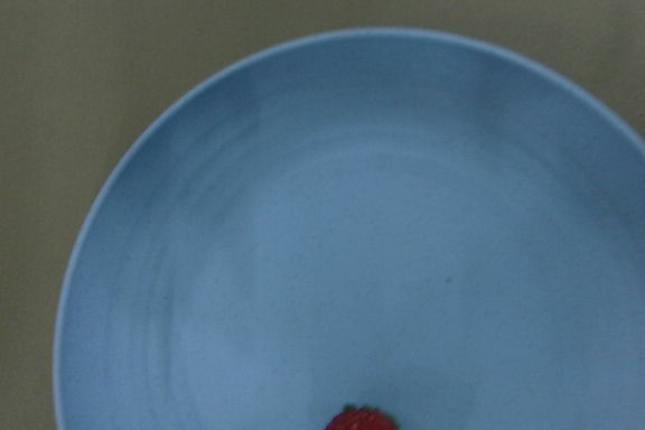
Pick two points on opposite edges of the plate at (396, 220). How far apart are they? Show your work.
True size ≈ 13.4 cm
Edge pixels: (385, 29), (385, 409)
Size in pixels = 409 − 29 = 380 px
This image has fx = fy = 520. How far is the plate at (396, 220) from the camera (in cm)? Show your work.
Distance = focal length × true size ÷ size in pixels = 520 × 13.4 ÷ 380 = 18.3 cm
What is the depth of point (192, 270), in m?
0.20
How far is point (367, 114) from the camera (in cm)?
18.7
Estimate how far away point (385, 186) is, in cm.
19.0
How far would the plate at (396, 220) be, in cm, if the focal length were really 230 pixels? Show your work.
Distance = focal length × true size ÷ size in pixels = 230 × 13.4 ÷ 380 = 8.1 cm
